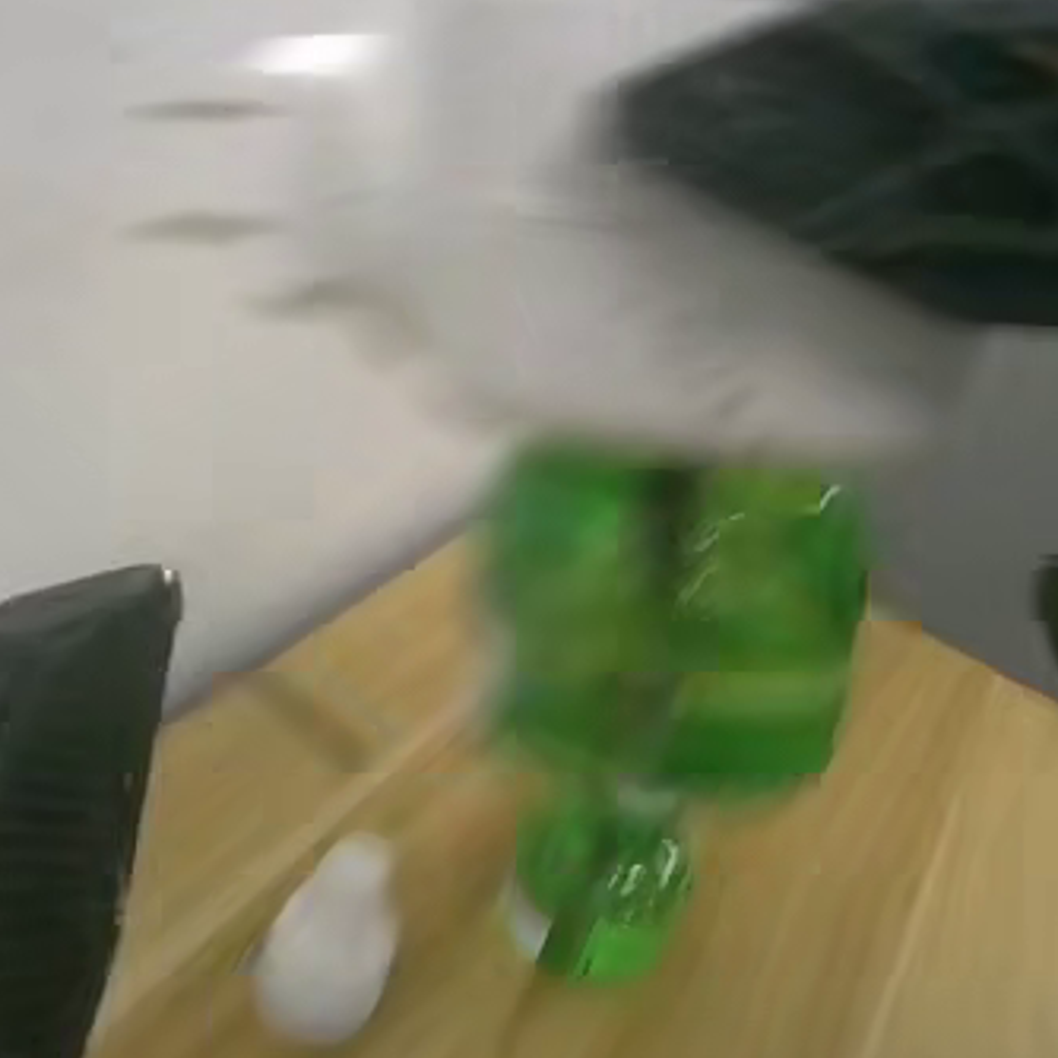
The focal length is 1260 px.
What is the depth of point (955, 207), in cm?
8.4
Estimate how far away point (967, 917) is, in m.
0.34
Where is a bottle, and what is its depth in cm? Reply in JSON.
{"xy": [603, 869], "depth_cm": 28.7}
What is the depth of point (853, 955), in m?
0.32
